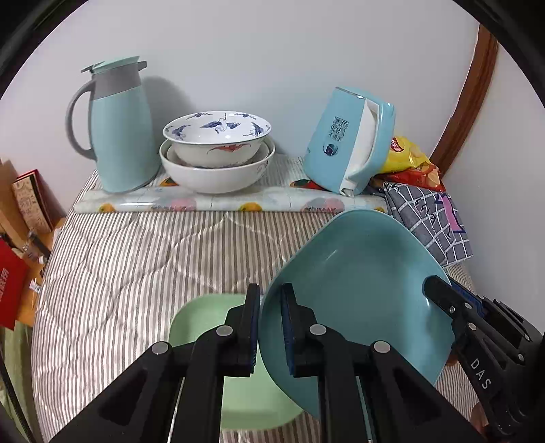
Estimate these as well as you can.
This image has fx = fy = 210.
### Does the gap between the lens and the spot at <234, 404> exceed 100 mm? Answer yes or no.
Yes.

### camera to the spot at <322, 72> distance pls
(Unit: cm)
32.0

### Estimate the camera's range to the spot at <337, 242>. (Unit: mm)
136

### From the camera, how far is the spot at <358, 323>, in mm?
123

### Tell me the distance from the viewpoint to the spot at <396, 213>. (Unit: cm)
33.8

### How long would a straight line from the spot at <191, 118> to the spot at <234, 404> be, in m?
0.446

